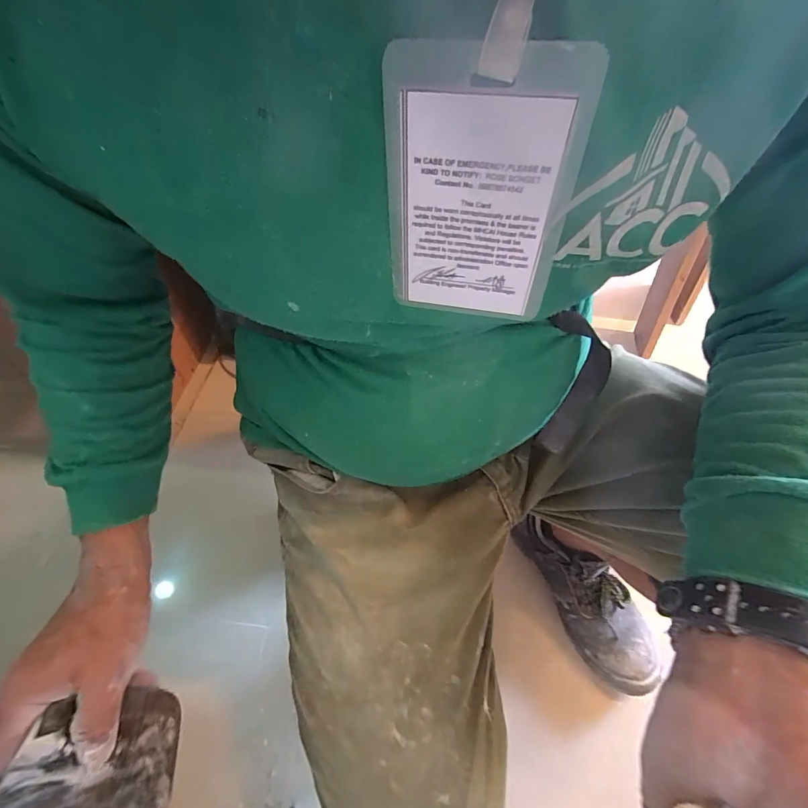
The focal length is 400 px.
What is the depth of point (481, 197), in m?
0.158
